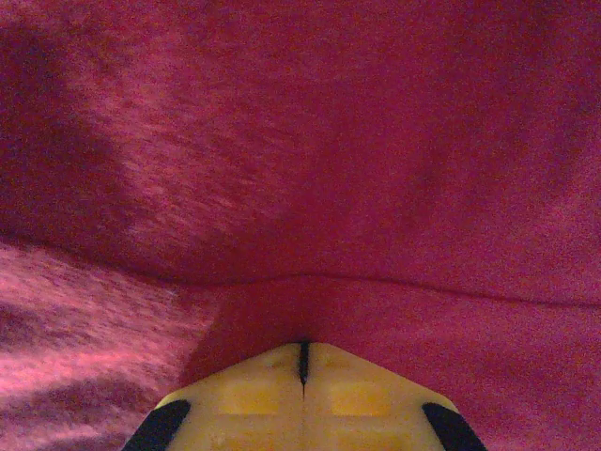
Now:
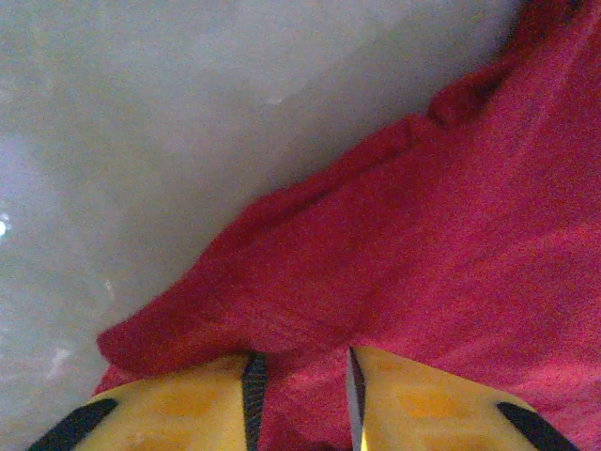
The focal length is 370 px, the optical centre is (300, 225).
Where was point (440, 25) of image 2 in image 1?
out of view
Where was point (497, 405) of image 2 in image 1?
on the gripper
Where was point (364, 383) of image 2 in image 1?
on the gripper
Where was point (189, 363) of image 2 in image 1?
on the gripper
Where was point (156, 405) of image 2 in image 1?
on the gripper
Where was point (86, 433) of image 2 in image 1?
on the gripper
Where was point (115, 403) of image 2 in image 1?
on the gripper
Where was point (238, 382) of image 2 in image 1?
on the gripper
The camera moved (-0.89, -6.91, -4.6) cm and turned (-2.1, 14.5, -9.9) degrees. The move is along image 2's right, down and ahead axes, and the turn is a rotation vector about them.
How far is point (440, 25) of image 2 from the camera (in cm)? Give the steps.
Match in image 1: out of view, so can't triangulate
Depth by eye ≈ 6.6 cm
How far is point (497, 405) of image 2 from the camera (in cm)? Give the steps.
Match in image 1: it moves with the camera, so can't triangulate
Depth by eye ≈ 6.2 cm
